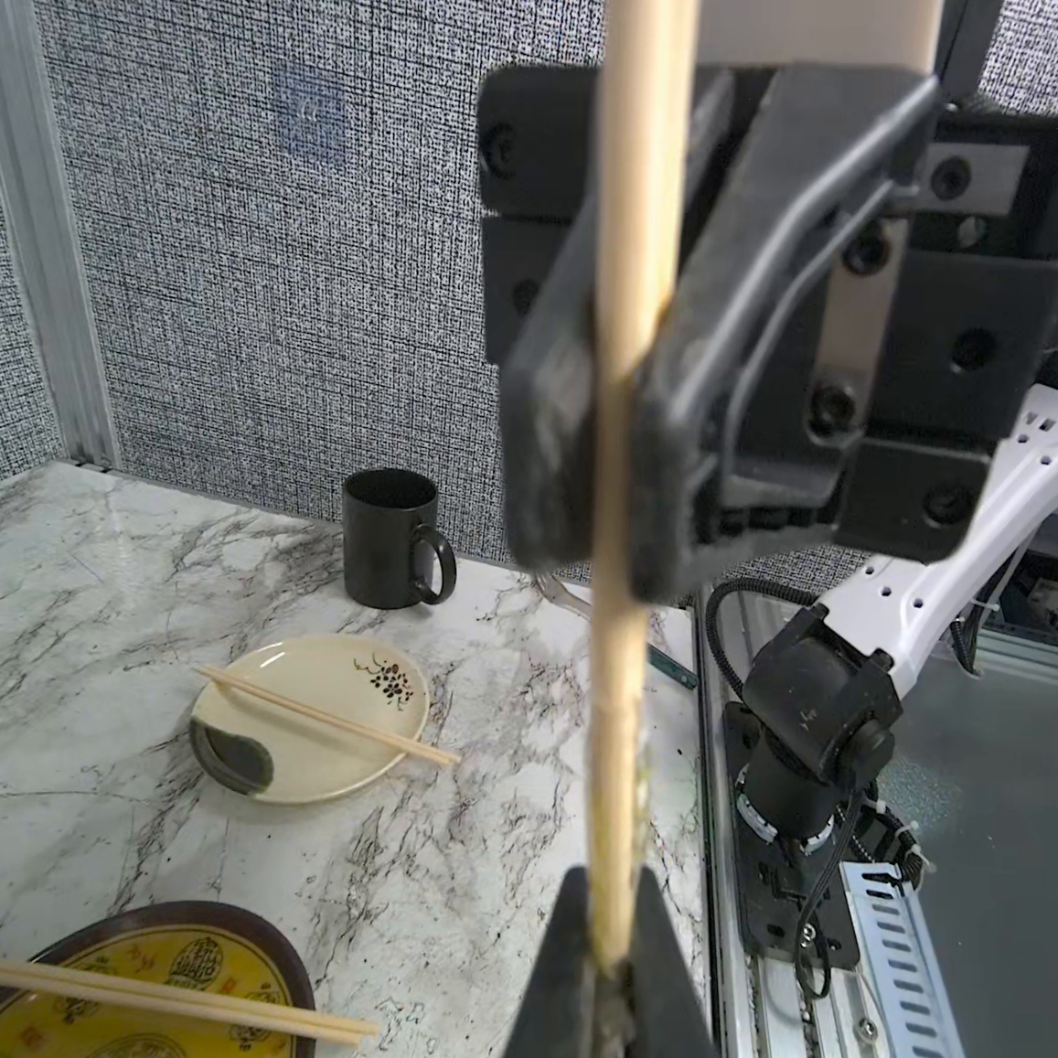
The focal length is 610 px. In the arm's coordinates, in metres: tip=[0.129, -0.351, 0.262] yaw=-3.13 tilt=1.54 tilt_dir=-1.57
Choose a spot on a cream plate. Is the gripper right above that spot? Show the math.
Cream plate: at (315, 741)
Going straight down, the gripper lands: below the picture
Offset right in the picture ≈ -0.141 m
Offset up in the picture ≈ 0.240 m
Picture right, in the arm's axes = (cos(yaw), sin(yaw)) = (cos(-3.13), sin(-3.13)) = (-1.000, -0.012)
Picture up, in the arm's axes = (-sin(yaw), cos(yaw)) = (0.012, -1.000)
Move = offset right · picture right + offset up · picture up = -0.141 · (-1.000, -0.012) + 0.240 · (0.012, -1.000) = (0.144, -0.238) m
Goal = tip + move = (0.129, -0.351) + (0.144, -0.238) = (0.273, -0.589) m
Length of the move = √(0.144² + (-0.238)²) = 0.278 m
Lined up (within 0.02 m)? 0.278 ≥ 0.02, so no
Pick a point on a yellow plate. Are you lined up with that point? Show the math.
Yellow plate: at (125, 1017)
Going straight down, the gripper lands: below the picture
Offset right in the picture ≈ -0.164 m
Offset up in the picture ≈ 0.086 m
Picture right, in the arm's axes = (cos(yaw), sin(yaw)) = (cos(-3.13), sin(-3.13)) = (-1.000, -0.012)
Picture up, in the arm's axes = (-sin(yaw), cos(yaw)) = (0.012, -1.000)
Move = offset right · picture right + offset up · picture up = -0.164 · (-1.000, -0.012) + 0.086 · (0.012, -1.000) = (0.165, -0.084) m
Goal = tip + move = (0.129, -0.351) + (0.165, -0.084) = (0.294, -0.435) m
Length of the move = √(0.165² + (-0.084)²) = 0.185 m
Lined up (within 0.02 m)? 0.185 ≥ 0.02, so no
